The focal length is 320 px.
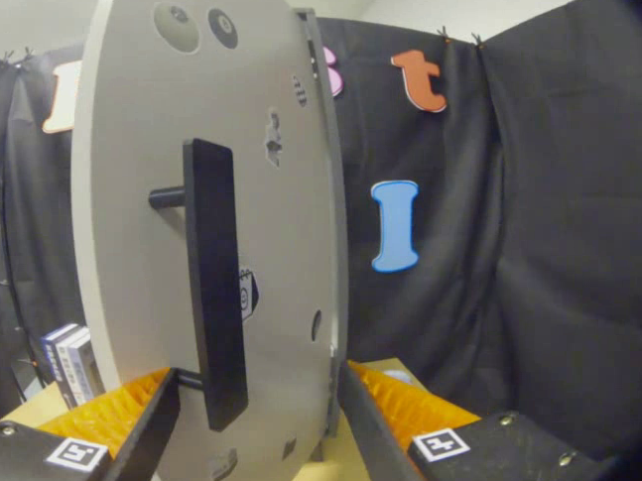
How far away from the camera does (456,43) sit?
3.309 feet

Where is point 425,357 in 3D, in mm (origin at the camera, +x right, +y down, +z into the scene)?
(417, 501, 1131)

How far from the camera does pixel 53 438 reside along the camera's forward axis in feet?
0.173

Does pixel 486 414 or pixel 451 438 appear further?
pixel 486 414

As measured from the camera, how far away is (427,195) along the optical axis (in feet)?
3.438

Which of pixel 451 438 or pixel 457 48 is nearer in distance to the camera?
pixel 451 438

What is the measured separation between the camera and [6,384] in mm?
604

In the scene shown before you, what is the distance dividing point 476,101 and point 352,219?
0.742 meters

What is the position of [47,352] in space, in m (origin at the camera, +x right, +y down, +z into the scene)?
(-0.638, 0.317, 0.528)

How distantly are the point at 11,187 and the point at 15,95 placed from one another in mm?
429

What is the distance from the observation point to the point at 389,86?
97.2cm

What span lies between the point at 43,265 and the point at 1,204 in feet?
0.978

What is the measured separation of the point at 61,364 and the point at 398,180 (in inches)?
44.80

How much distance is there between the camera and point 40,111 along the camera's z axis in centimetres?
70.1

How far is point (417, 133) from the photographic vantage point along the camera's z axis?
3.315ft

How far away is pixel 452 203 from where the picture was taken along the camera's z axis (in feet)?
3.475

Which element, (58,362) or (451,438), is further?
(58,362)
